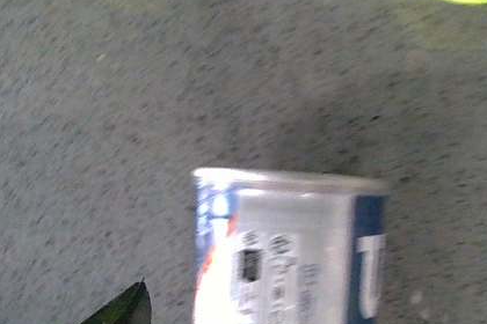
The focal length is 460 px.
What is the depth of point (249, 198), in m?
0.16
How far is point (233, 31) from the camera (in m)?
0.23
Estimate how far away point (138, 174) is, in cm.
24.1
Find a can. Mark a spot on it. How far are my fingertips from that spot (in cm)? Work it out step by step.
Where the fingertips would meet: pixel (332, 298), depth ≈ 10.0 cm
Can: pixel (291, 242), depth ≈ 15.6 cm
Forward = object depth - fingertip depth = 15.6 - 10.0 = 5.6 cm
Right of the fingertips ≈ -0.9 cm
Down from the fingertips ≈ -0.7 cm
Distance = √(forward² + right² + down²) = √(5.6² + (-0.9)² + (-0.7)²) = 5.7 cm
